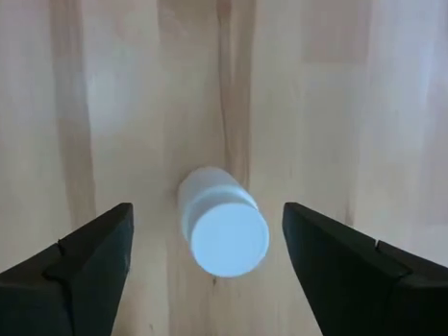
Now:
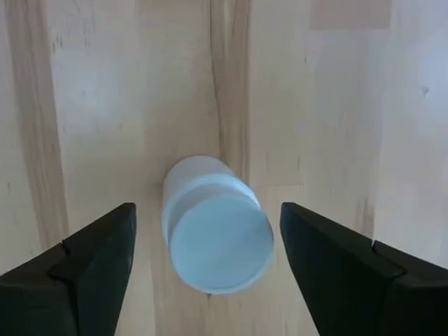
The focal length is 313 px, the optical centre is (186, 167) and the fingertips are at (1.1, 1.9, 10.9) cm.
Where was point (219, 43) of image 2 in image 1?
[226, 74]
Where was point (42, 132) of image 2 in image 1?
[78, 144]
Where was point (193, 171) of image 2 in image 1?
[204, 181]
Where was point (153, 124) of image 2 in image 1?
[170, 140]
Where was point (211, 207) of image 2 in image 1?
[221, 214]
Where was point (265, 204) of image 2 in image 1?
[263, 207]
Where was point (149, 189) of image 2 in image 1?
[166, 195]
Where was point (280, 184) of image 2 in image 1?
[276, 189]
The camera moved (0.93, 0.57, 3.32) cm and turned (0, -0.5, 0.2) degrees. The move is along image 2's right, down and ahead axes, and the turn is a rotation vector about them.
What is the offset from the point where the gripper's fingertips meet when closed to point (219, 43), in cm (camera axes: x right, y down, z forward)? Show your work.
Same point in image 1: (226, 74)
Lens distortion: small
Without the rotation = (226, 74) rotated by (0, 0.5, -0.2) degrees = (228, 74)
Shift in y = 74 − 43 = 31 px
Pixels from centre = 74 − 167 = -93 px
Depth = (focal length × move down − pixels from centre × move ahead) / shift = (313 × 0.57 − (-93) × 3.32) / 31 = (178.41 − (-308.76)) / 31 = 487.17 / 31 = 15.7 cm
Right of the camera = (x − centre x) × depth / focal length = (219 − 186) × 15.7 / 313 = 1.7 cm
Down from the camera = (y − centre y) × depth / focal length = (43 − 167) × 15.7 / 313 = -6.2 cm
From the fingertips = (right, down, depth) − fingertips = (1.7, -6.2, 15.7) − (1.1, 1.9, 10.9) = (0.6, -8.1, 4.8) cm
Between the fingers? no
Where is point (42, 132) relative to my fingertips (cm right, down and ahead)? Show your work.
Same point in image 1: (78, 144)
Lens distortion: small
Without the rotation = (78, 144) rotated by (0, 0.5, -0.2) degrees = (81, 144)
Shift in x = 81 − 42 = 39 px
Pixels from centre = 81 − 186 = -105 px
Depth = (focal length × move right − pixels from centre × move ahead) / shift = (313 × 0.93 − (-105) × 3.32) / 39 = (291.09 − (-348.6)) / 39 = 639.69 / 39 = 16.4 cm
Right of the camera = (x − centre x) × depth / focal length = (42 − 186) × 16.4 / 313 = -7.5 cm
Down from the camera = (y − centre y) × depth / focal length = (132 − 167) × 16.4 / 313 = -1.8 cm
From the fingertips = (right, down, depth) − fingertips = (-7.5, -1.8, 16.4) − (1.1, 1.9, 10.9) = (-8.6, -3.7, 5.5) cm
Between the fingers? no
